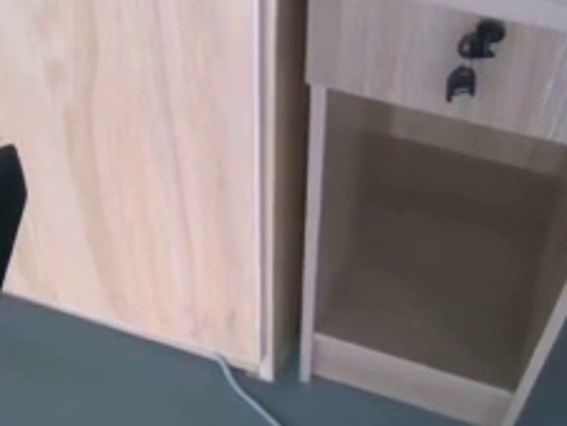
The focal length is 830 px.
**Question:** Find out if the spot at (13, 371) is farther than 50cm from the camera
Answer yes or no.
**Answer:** yes

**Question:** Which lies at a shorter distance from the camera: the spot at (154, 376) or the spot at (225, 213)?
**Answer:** the spot at (225, 213)

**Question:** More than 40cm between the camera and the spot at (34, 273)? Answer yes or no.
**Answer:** yes

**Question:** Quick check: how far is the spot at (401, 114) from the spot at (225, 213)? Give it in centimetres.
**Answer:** 39.6cm

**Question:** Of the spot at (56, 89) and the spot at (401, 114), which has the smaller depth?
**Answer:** the spot at (56, 89)

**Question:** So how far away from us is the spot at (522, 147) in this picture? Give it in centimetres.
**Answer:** 109.4cm

